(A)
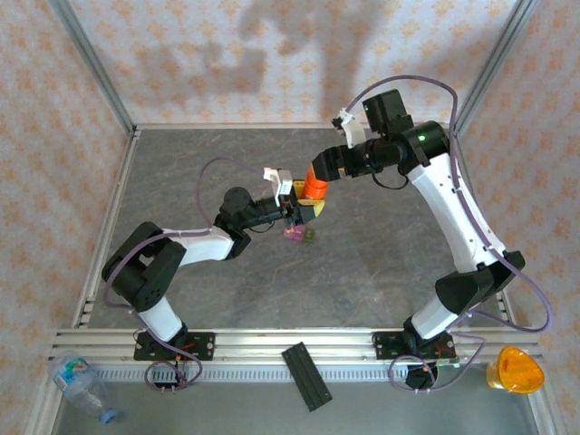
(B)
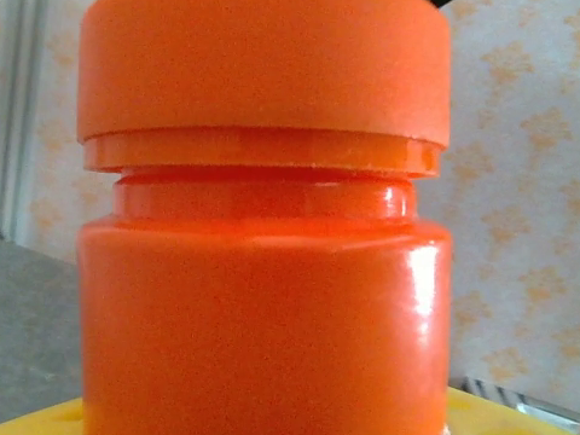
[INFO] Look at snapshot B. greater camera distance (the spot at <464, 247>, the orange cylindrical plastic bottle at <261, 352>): spot at <464, 247>
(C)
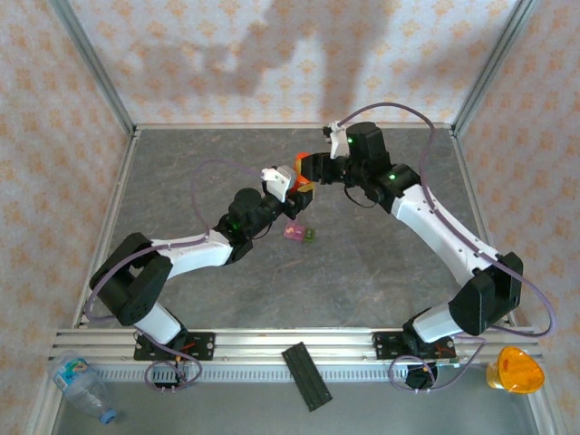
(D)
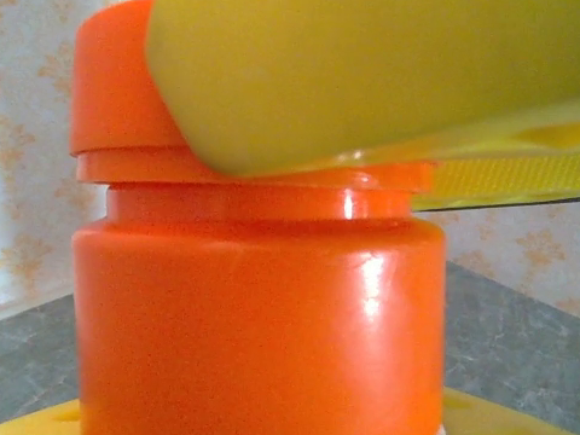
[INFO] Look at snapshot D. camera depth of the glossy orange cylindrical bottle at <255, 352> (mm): 49
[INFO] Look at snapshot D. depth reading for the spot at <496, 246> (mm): 664
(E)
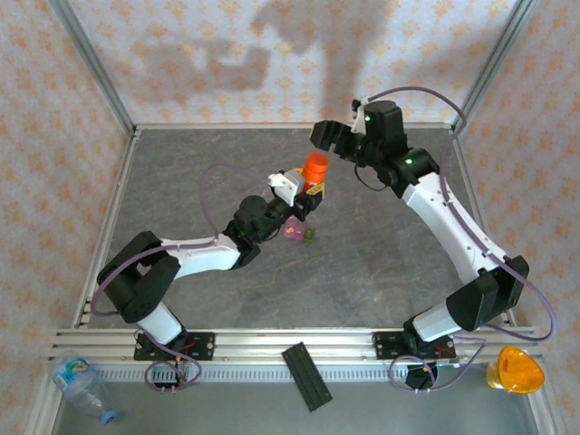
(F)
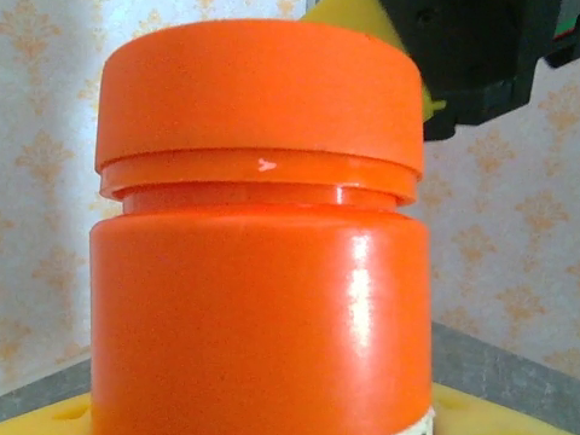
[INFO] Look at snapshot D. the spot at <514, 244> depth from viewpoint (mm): 647
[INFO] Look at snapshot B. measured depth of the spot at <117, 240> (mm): 50
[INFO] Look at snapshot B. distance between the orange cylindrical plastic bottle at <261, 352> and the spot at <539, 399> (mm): 745
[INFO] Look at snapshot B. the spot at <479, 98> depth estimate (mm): 597
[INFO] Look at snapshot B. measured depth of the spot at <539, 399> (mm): 664
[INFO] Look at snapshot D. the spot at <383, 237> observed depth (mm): 54
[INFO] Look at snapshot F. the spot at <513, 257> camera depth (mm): 619
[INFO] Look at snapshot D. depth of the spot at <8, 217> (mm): 461
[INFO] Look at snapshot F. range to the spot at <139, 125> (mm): 56
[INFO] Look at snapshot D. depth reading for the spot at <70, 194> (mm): 504
